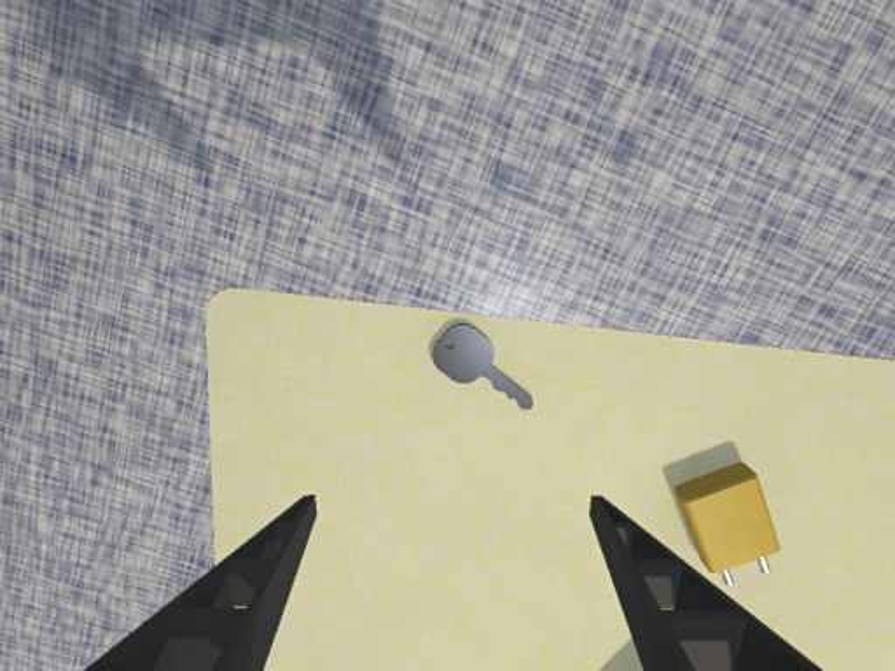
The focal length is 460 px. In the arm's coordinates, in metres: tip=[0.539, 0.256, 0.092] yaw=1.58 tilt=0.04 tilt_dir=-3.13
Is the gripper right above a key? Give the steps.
Key: at (474, 362)
Going straight down, the gripper lands at: (452, 375)
Error right in the image ≈ 0.010 m
Error up in the image ≈ 0.006 m
Image right, in the arm's axes = (cos(yaw), sin(yaw)) = (cos(1.58), sin(1.58)) = (-0.009, 1.000)
Image up, in the arm's axes = (-sin(yaw), cos(yaw)) = (-1.000, -0.009)
Move = error right * image right + error up * image up = 0.010 * (-0.009, 1.000) + 0.006 * (-1.000, -0.009) = (-0.006, 0.010) m
Goal = tip + move = (0.539, 0.256) + (-0.006, 0.010) = (0.533, 0.266) m
Distance to move = sqrt((-0.006)^2 + 0.010^2) = 0.012 m
Lined up (within 0.02 m)? 0.012 < 0.02, so yes
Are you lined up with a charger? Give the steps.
Charger: at (728, 519)
Going straight down, the gripper lands at: (452, 375)
Error right in the image ≈ 0.131 m
Error up in the image ≈ -0.070 m
Image right, in the arm's axes = (cos(yaw), sin(yaw)) = (cos(1.58), sin(1.58)) = (-0.009, 1.000)
Image up, in the arm's axes = (-sin(yaw), cos(yaw)) = (-1.000, -0.009)
Move = error right * image right + error up * image up = 0.131 * (-0.009, 1.000) + (-0.070) * (-1.000, -0.009) = (0.069, 0.132) m
Goal = tip + move = (0.539, 0.256) + (0.069, 0.132) = (0.608, 0.388) m
Distance to move = sqrt(0.069^2 + 0.132^2) = 0.149 m
Lined up (within 0.02 m)? 0.149 >= 0.02, so no
